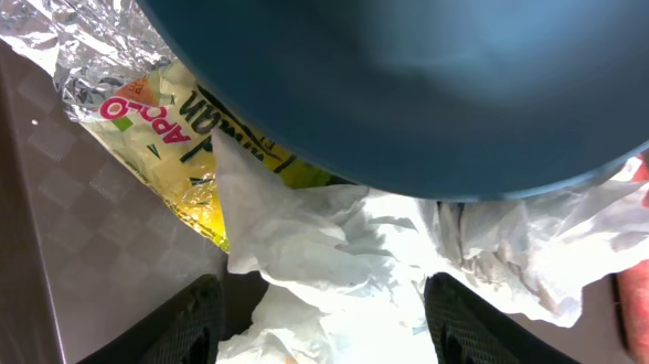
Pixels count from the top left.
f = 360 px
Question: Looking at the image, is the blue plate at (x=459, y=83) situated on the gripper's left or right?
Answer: Easy: right.

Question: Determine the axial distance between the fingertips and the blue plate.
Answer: Roughly 2.7 inches.

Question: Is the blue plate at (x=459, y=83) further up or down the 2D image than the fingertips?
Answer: In the 2D image, the blue plate at (x=459, y=83) appears further up.

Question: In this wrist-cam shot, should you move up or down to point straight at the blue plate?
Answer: The answer is up.

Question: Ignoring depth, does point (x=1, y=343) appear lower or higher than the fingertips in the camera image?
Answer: Point (x=1, y=343) is lower in the camera image.

